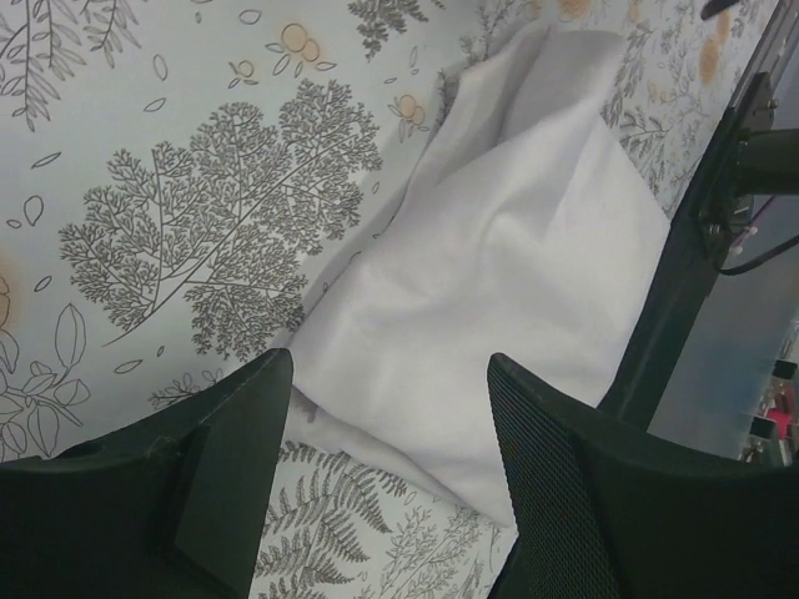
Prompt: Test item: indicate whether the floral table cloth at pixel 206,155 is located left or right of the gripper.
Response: left

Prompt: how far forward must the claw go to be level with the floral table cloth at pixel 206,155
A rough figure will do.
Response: around 7cm

